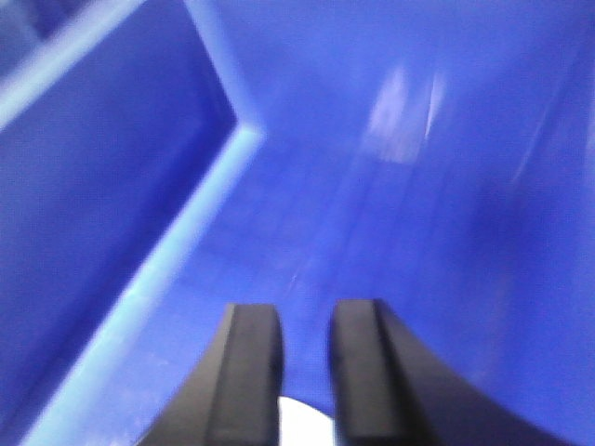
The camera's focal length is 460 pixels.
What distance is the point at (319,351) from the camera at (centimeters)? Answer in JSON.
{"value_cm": 35.4}
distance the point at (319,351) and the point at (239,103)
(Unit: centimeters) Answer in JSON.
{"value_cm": 25.4}
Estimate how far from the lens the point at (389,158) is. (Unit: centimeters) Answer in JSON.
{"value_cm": 41.8}
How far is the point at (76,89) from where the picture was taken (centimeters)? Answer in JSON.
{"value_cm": 32.0}
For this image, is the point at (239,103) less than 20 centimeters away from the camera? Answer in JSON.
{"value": false}
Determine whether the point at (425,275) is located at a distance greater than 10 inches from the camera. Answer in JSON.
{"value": true}
